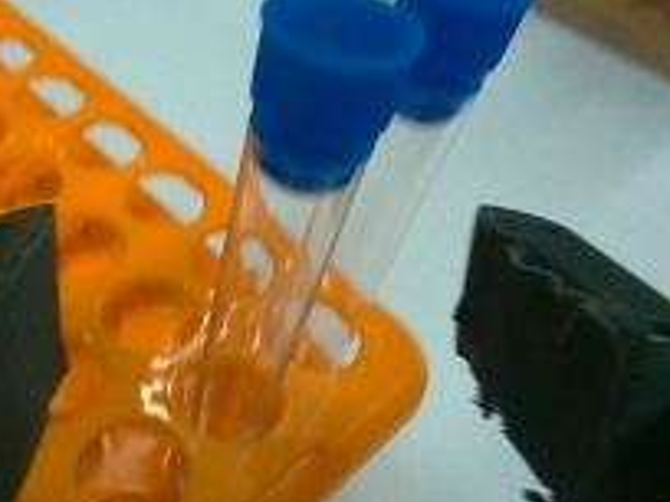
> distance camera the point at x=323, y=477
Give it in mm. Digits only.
124
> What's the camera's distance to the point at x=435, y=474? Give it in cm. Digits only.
18.1
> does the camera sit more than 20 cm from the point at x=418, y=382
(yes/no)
No.
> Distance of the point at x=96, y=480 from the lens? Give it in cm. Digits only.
11.1
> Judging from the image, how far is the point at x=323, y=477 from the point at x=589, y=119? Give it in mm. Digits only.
227
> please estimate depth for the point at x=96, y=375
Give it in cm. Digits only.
12.2
